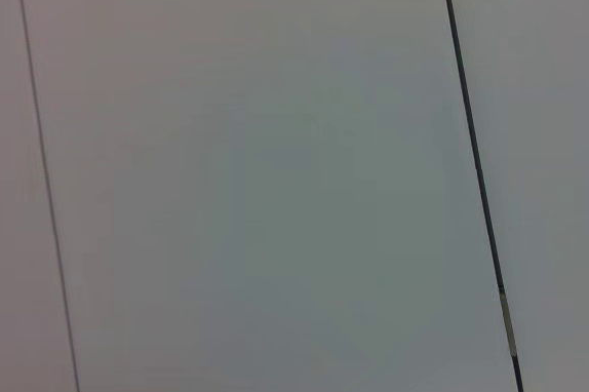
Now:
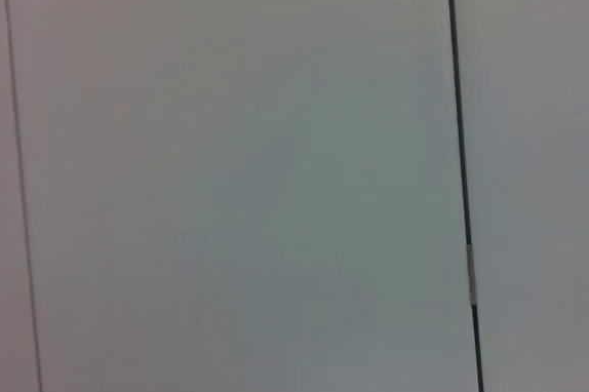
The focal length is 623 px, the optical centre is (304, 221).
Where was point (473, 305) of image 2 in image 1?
[513, 357]
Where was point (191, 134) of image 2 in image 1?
[218, 203]
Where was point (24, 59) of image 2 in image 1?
[55, 143]
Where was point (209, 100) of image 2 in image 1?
[233, 168]
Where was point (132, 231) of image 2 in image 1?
[168, 300]
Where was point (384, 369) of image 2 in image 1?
out of view
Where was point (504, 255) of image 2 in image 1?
[538, 300]
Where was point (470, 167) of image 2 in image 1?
[494, 215]
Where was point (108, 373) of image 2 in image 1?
out of view
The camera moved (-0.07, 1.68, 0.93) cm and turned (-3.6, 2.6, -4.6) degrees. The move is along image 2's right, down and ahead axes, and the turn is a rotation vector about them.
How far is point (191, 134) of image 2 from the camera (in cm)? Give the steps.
In image 1: (218, 203)
Lens distortion: small
With the camera's turn undone = (218, 203) rotated by (3.6, -2.6, 4.6) degrees = (192, 155)
Disparity in y = 155 - 134 = 21 px
Pixels from centre = 155 - 221 = -66 px
Depth = (focal length × move down - pixels from centre × move ahead) / disparity = (623 × 1.68 - (-66) × 0.93) / 21 = (1046.64 - (-61.38)) / 21 = 1108.02 / 21 = 52.8 cm
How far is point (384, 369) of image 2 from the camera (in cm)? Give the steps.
In image 1: out of view, so can't triangulate
Depth ≈ 49.6 cm
